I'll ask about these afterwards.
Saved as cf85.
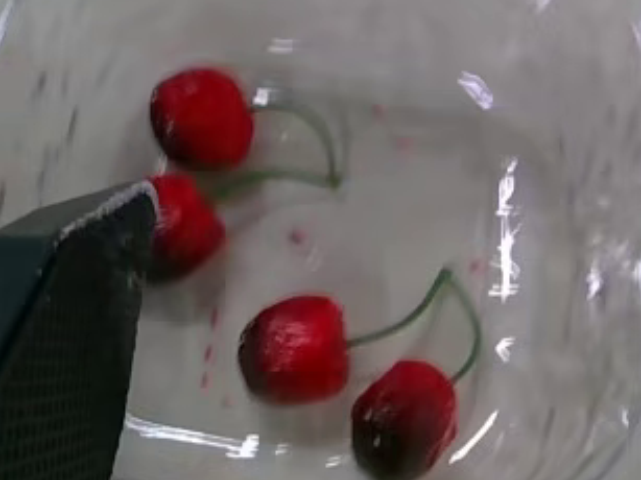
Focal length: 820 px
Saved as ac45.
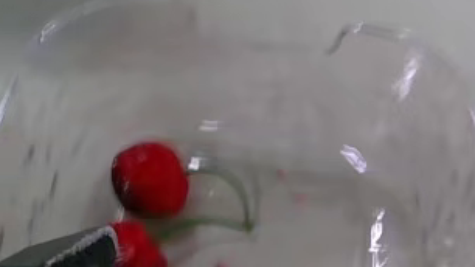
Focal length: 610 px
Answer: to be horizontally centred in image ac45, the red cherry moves right.
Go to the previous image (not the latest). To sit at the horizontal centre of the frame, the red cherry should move right.
